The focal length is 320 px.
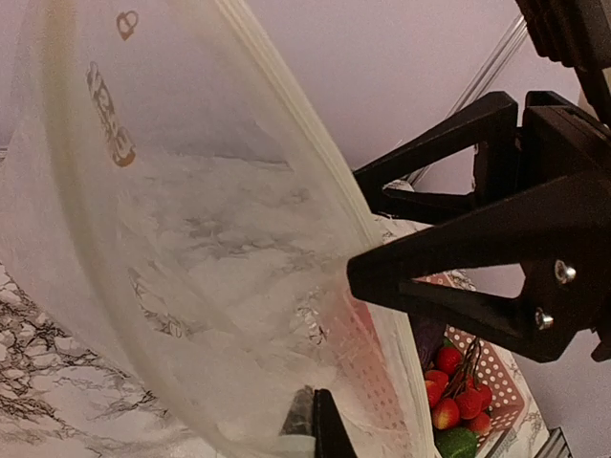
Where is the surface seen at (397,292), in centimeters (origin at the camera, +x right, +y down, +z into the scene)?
(2.7, 1.9, 9.2)

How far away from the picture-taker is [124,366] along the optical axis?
288 mm

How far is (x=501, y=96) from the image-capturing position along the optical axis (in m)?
0.11

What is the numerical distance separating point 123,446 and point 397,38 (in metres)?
0.71

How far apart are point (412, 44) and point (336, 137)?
251 mm

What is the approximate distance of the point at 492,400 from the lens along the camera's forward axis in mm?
391

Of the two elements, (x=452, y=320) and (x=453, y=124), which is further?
(x=453, y=124)

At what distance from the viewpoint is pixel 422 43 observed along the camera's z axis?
20.86 inches

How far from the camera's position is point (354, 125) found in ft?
2.12

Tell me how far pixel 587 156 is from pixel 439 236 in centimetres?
5.3

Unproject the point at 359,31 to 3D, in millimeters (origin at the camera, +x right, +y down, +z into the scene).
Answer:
(91, -341, 481)

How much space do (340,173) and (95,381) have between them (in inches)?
12.59

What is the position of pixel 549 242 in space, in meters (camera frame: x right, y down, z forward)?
(0.057, 0.003, 0.061)

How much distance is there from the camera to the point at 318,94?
562 mm

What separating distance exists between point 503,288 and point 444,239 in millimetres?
657

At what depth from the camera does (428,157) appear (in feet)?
0.39

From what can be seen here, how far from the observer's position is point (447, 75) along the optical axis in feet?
1.99

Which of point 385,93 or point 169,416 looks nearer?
point 169,416

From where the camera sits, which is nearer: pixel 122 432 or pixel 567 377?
pixel 122 432

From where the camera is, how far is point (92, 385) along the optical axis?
0.25 metres

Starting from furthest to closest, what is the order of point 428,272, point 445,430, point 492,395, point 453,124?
point 492,395 → point 445,430 → point 453,124 → point 428,272

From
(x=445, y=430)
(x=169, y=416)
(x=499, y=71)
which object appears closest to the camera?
(x=169, y=416)

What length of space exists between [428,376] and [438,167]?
0.56m
